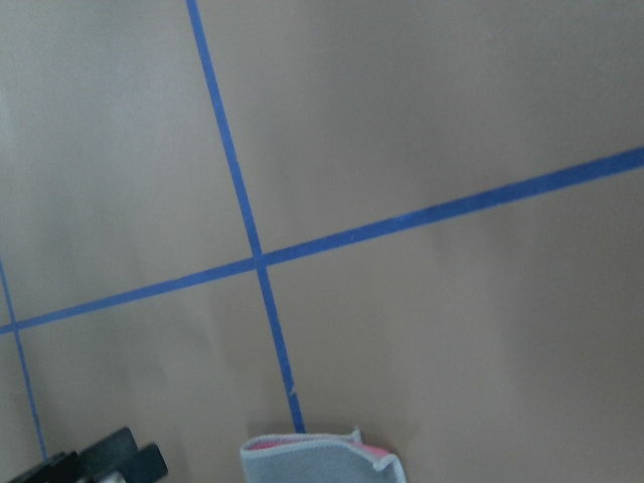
Judging by depth only, is the surface at (x=425, y=187) nearer to the viewer than the surface at (x=144, y=358)? Answer yes or no.
Answer:
yes
Estimate the camera's range to the surface at (x=19, y=76).
Answer:
approximately 0.508 meters
What's the z-distance of the surface at (x=373, y=246) from the camera?
Answer:
approximately 0.318 meters
what is distance of the surface at (x=455, y=59) to the camera
Answer:
approximately 0.279 meters
What is the distance between the camera and the surface at (x=187, y=413)?
Answer:
approximately 0.428 meters
Estimate the distance between the camera and the surface at (x=445, y=325).
Answer:
approximately 0.300 meters
